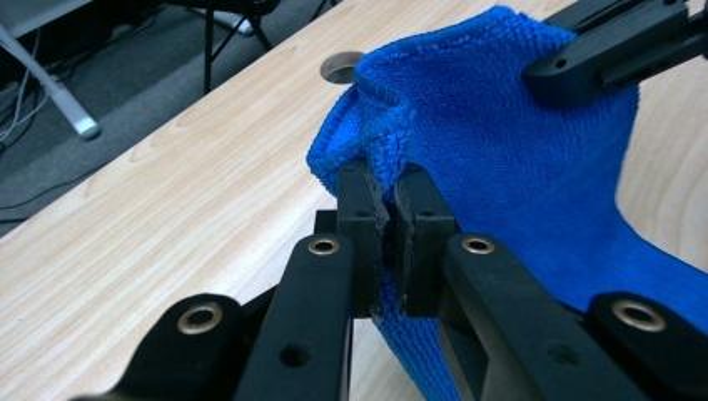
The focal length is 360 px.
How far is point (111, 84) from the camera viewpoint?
60.36 inches

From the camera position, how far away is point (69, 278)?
9.35 inches

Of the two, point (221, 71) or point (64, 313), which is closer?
point (64, 313)

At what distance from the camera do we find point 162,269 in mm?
233

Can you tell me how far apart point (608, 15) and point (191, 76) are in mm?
1649

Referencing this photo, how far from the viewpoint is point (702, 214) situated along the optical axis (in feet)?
0.702

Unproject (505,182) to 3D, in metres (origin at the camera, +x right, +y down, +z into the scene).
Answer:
(0.061, -0.007, 0.147)

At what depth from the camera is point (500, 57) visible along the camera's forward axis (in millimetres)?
113

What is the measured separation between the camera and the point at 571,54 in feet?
0.352

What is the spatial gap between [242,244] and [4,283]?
0.535ft

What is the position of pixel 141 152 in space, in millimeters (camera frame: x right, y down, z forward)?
(-177, -40, 299)

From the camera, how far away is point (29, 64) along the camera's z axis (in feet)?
4.452

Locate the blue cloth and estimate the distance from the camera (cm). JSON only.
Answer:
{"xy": [518, 157], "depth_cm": 14.1}

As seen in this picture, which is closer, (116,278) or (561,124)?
(561,124)

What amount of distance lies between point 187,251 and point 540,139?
8.49 inches

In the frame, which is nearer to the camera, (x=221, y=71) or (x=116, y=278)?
(x=116, y=278)

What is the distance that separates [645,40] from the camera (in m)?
0.101

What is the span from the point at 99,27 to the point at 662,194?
217.5cm
